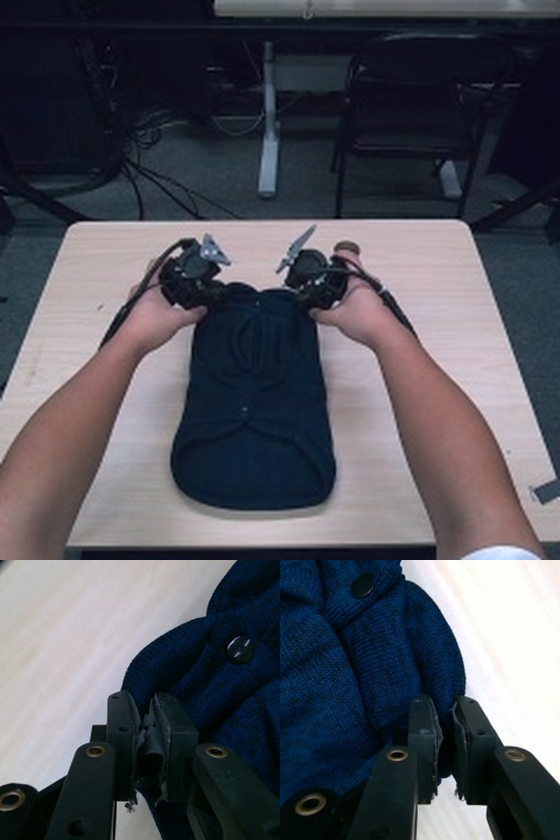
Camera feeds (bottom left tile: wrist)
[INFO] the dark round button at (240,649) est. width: 1.1 centimeters
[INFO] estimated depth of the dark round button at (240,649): 10.4 centimeters
